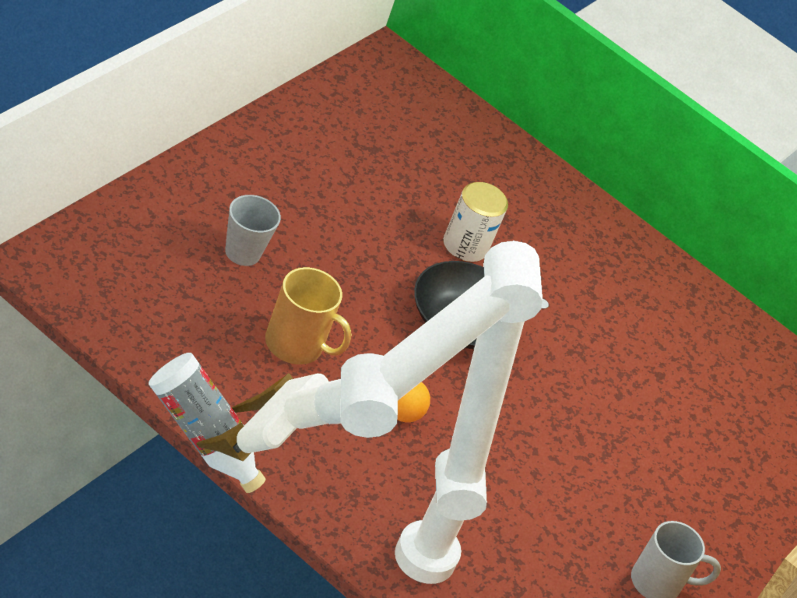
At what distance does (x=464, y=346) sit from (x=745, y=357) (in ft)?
3.247

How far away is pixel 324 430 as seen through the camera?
281.4cm

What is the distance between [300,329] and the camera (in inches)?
111.57

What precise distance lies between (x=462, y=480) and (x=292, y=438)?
33.5 cm

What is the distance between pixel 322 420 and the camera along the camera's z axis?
7.568 ft

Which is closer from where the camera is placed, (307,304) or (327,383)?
(327,383)

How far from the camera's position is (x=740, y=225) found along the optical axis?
3199mm

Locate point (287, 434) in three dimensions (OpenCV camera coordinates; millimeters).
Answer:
(-130, 159, 2353)

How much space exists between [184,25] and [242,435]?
0.808 meters

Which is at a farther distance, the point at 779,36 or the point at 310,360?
the point at 779,36

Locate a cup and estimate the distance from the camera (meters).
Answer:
[250,228], 3.011 meters

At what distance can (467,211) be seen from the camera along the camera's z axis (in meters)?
3.065

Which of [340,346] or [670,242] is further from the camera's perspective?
[670,242]

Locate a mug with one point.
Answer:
(671, 561)

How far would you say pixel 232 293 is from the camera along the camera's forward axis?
294.7 centimetres

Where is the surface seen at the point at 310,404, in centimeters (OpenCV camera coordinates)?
(-10.2, 12.2, 231.4)

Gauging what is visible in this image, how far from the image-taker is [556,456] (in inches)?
114.28

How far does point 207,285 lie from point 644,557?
0.749 metres

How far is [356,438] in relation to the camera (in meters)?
2.821
